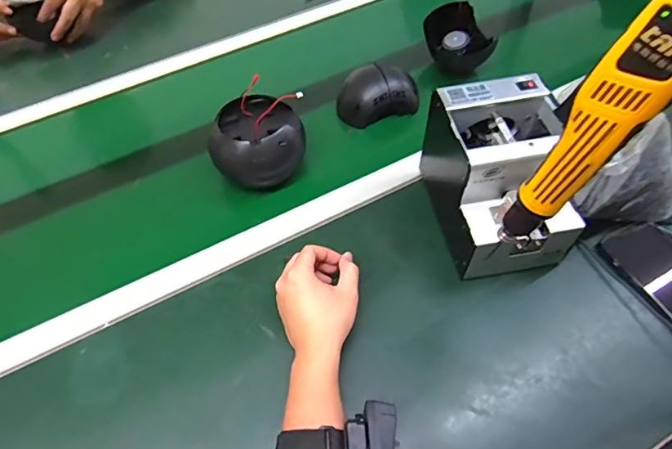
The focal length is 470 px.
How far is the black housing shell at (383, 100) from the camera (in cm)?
72.9
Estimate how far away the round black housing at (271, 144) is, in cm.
65.8
